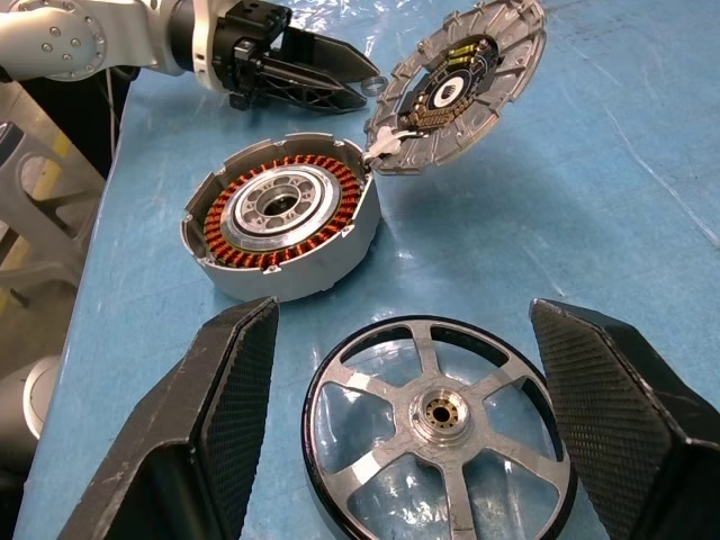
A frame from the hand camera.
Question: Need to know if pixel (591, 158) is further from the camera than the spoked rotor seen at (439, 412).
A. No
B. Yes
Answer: B

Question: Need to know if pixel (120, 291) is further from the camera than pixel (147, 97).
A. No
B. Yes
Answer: A

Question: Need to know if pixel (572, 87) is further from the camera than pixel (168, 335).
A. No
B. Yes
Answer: B

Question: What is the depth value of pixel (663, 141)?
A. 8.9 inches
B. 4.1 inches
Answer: A

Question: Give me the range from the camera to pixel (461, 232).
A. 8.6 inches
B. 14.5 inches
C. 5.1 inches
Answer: A

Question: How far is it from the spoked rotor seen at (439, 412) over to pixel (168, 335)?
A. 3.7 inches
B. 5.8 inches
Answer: B

